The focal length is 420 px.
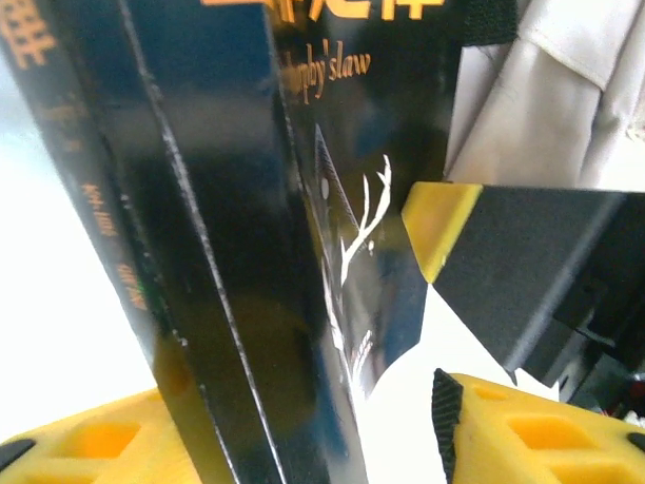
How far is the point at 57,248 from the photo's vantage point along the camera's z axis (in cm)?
11.6

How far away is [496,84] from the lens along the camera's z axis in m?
0.169

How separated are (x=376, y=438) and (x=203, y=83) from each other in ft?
0.854

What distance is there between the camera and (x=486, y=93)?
0.171m

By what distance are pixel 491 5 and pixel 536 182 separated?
0.269ft

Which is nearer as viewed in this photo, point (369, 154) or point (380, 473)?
point (369, 154)

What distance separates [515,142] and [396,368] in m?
0.133

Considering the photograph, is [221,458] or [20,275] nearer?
[221,458]

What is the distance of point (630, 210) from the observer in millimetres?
106

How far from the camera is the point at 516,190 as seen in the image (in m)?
0.114

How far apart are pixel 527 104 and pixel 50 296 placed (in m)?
0.187

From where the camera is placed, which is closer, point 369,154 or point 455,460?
point 455,460

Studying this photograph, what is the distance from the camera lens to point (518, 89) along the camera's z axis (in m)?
0.166

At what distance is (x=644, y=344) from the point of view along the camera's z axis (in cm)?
9.8

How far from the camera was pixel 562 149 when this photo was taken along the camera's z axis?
0.185 m

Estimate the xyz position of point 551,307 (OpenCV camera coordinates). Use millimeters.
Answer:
(62, 18, 112)

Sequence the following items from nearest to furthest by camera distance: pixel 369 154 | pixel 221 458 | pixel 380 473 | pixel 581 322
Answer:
pixel 221 458, pixel 581 322, pixel 369 154, pixel 380 473

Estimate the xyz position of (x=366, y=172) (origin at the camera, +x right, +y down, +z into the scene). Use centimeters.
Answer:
(1.5, -2.4, 14.3)

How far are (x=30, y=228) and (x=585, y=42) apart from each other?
205 mm

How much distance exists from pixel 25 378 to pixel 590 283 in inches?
6.62

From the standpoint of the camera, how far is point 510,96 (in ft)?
0.551

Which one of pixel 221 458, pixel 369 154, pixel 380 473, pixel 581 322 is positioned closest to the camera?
pixel 221 458

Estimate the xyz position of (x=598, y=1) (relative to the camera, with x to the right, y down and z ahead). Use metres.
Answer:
(0.106, -0.092, 0.156)
